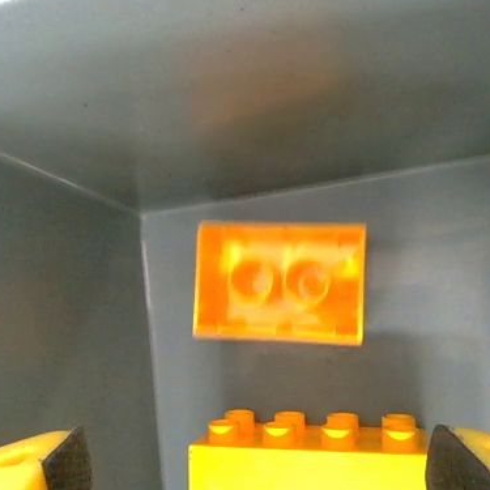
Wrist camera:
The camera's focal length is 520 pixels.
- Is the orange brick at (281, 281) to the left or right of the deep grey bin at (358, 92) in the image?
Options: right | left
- left
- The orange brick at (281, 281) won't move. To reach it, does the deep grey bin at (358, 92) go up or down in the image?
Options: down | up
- down
